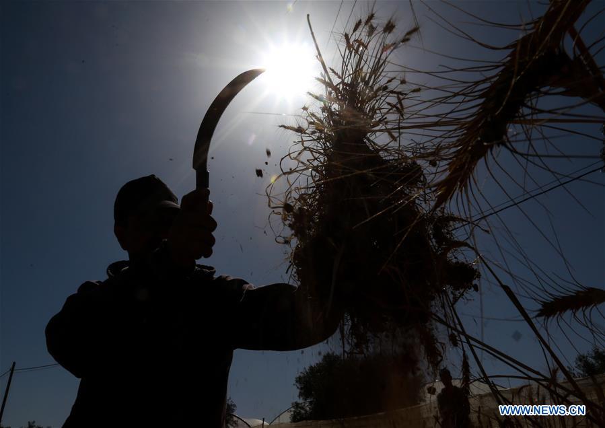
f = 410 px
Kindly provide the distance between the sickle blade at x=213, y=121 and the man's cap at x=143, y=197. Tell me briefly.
It comes to 35.0 cm.
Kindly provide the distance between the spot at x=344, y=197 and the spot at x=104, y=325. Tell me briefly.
It comes to 61.6 cm.
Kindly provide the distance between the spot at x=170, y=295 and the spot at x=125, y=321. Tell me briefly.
It comes to 11.9 cm.
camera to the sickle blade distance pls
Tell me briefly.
I'd estimate 100.2 cm.
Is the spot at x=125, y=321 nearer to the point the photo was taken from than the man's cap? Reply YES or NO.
YES.
